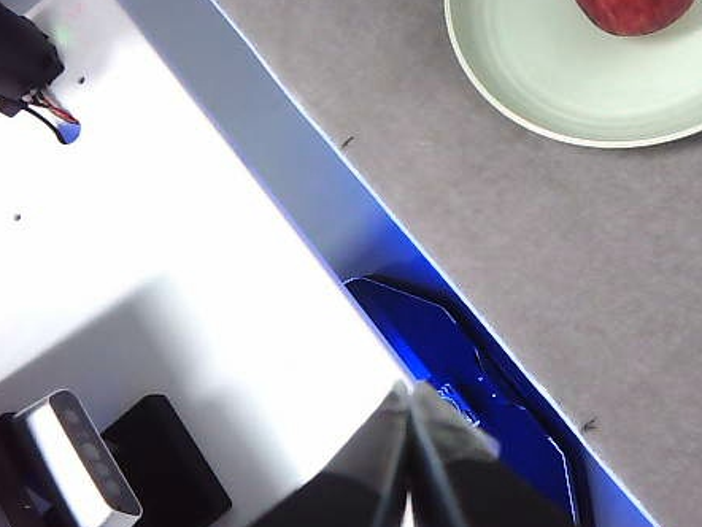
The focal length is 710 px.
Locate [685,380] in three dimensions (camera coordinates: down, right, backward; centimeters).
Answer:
(6.0, 17.2, -35.7)

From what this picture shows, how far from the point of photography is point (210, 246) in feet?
1.51

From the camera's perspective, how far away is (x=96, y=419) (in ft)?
1.52

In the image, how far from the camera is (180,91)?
0.49 m

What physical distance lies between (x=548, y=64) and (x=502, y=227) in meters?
0.10

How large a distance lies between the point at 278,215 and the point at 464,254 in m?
0.12

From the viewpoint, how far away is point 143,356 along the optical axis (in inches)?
18.17

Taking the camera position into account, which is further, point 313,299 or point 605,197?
point 313,299

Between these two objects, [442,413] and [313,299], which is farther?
[313,299]

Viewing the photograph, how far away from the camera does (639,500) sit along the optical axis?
35.5 centimetres

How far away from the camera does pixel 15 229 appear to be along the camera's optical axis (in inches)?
20.22

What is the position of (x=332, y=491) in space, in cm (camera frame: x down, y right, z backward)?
(2.9, -0.2, -9.1)

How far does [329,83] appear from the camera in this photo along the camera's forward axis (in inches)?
18.01

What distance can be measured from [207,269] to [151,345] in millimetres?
59

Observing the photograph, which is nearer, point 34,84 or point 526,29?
point 526,29

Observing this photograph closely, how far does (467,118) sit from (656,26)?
11.4cm

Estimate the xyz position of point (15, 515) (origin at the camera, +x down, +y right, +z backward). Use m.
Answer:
(0.104, -0.137, -0.308)

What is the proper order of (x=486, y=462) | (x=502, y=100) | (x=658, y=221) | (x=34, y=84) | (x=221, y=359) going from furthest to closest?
(x=34, y=84) > (x=221, y=359) > (x=502, y=100) > (x=658, y=221) > (x=486, y=462)

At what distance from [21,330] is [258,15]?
0.26 m

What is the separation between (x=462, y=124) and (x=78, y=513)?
0.935ft

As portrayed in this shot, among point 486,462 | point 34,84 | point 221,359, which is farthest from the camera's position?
point 34,84

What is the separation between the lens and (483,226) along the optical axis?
0.41 metres

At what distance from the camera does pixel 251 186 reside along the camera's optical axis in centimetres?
46.0
